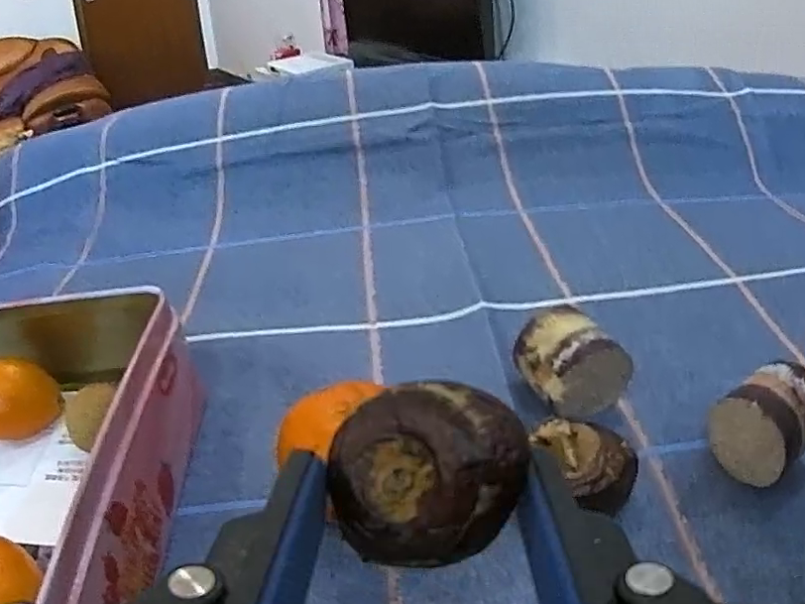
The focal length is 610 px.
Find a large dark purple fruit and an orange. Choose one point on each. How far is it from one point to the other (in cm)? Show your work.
Large dark purple fruit: pixel (428, 464), depth ≈ 10.6 cm
Orange: pixel (16, 397), depth ≈ 19.7 cm
Gap across the image ≈ 15.9 cm
Depth gap = 19.7 - 10.6 = 9.1 cm
Distance = sqrt(gap across the image^2 + depth gap^2) = sqrt(15.9^2 + 9.1^2) = 18.3 cm
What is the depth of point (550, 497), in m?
0.098
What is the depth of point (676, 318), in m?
0.248
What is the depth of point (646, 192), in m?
0.350
